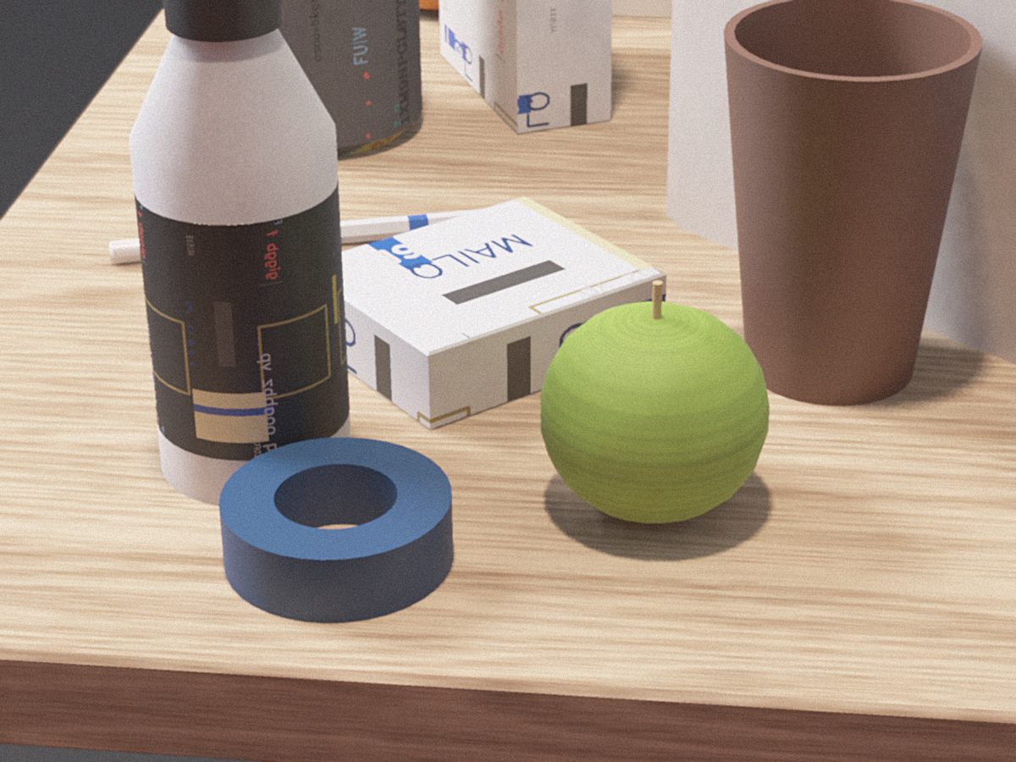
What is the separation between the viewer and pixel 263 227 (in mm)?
556

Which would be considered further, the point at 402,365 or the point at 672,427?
the point at 402,365

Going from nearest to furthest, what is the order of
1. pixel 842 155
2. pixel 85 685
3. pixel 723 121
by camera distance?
pixel 85 685 → pixel 842 155 → pixel 723 121

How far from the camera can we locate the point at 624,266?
667 millimetres

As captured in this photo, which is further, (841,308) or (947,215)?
(947,215)

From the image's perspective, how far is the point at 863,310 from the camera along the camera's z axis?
0.623 meters

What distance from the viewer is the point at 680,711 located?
20.55 inches

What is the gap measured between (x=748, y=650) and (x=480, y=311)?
0.498 ft

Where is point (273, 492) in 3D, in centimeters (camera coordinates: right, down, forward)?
(-6.1, 2.9, 56.6)

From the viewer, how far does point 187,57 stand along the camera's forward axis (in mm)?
549

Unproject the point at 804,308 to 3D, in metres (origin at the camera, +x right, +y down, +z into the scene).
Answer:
(0.085, -0.021, 0.625)

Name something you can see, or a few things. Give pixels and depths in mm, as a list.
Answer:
- bottle [238,245]: 557 mm

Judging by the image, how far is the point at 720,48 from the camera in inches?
27.91

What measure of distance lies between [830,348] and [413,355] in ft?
0.394

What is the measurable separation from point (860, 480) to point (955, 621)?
0.227 feet

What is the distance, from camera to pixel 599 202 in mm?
771

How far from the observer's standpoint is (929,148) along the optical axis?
0.599 meters

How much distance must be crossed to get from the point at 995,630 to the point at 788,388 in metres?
0.124
